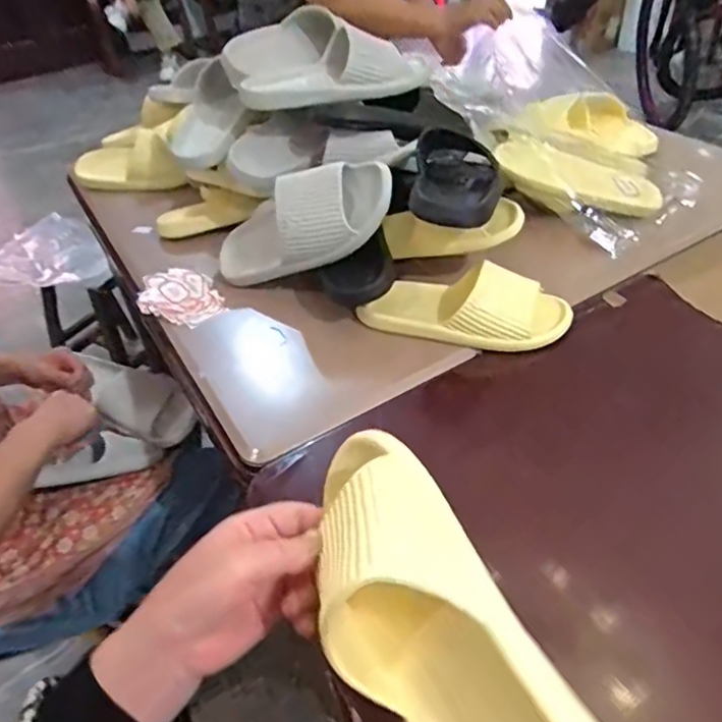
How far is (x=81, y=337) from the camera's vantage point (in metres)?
1.853

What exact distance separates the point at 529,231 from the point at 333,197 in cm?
38.7

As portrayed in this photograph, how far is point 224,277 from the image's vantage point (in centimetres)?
82.0

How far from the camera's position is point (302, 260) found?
0.763 m

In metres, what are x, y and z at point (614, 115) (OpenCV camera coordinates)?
(0.461, -0.446, 1.091)

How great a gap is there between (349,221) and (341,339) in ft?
0.478

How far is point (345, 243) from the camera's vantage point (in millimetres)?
728

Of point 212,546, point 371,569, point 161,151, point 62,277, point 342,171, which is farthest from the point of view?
point 62,277

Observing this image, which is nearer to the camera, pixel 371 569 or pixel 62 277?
pixel 371 569

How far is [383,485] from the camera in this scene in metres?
0.362

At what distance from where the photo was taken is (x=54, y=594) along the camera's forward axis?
0.833 meters

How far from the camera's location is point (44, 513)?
0.843 m

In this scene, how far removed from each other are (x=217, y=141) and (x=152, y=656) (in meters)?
0.723

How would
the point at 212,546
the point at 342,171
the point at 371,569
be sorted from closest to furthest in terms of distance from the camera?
the point at 371,569, the point at 212,546, the point at 342,171

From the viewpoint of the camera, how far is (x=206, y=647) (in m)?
0.348

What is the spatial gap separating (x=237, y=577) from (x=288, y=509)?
6.1 centimetres

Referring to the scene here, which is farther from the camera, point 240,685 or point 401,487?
point 240,685

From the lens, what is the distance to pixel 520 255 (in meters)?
0.978

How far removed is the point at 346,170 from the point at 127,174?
1.930ft

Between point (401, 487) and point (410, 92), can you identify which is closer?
point (401, 487)

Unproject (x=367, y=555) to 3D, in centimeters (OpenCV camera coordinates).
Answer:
(0.3, 10.2, 32.2)

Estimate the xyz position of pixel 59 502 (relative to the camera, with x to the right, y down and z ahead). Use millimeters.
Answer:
(-414, 195, 853)

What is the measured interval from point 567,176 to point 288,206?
0.406m
